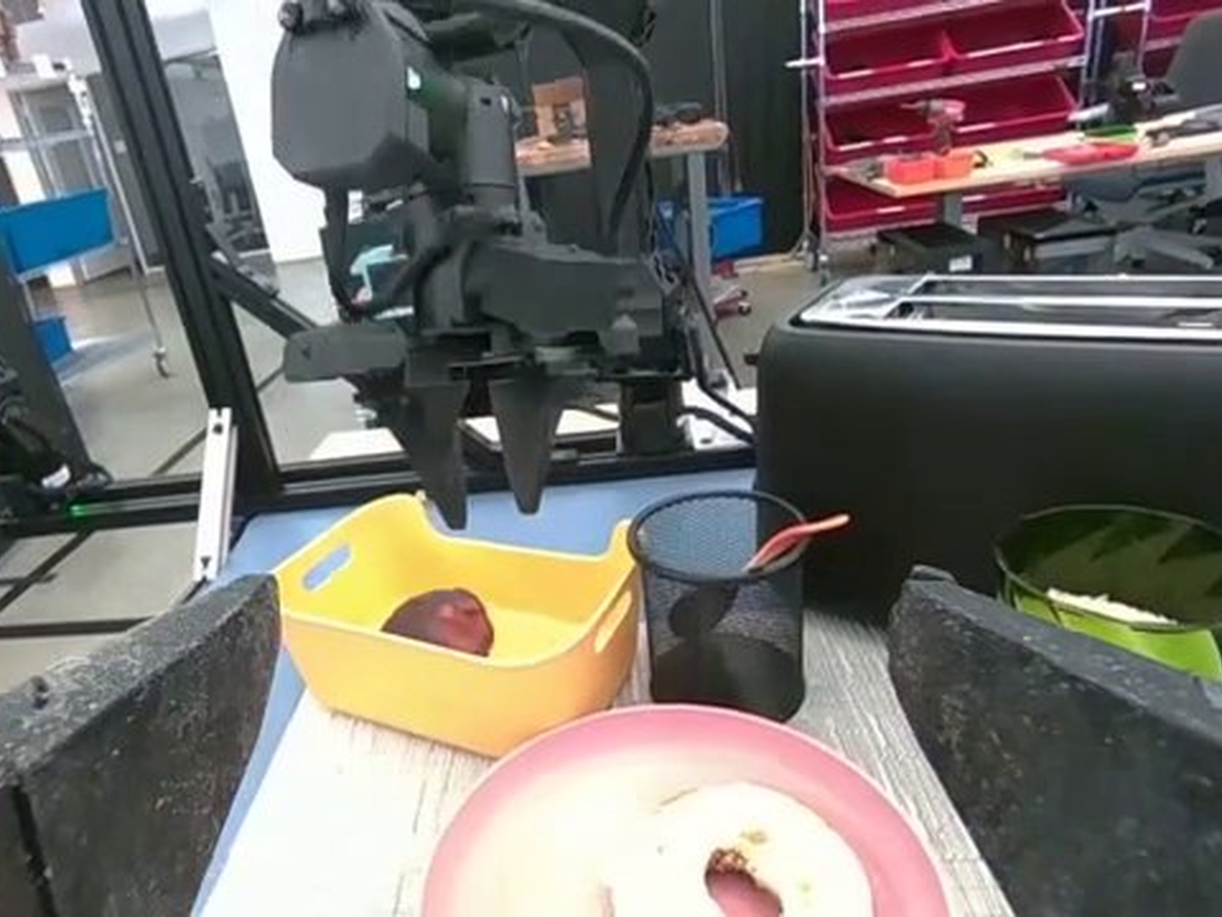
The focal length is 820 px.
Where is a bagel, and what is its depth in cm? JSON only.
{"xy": [734, 829], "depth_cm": 33.1}
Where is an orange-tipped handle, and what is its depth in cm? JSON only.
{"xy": [795, 533], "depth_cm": 38.5}
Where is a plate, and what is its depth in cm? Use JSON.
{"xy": [576, 788], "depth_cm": 38.0}
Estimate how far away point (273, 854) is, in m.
0.39
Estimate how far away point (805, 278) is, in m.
3.57
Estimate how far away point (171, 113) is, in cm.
62.2
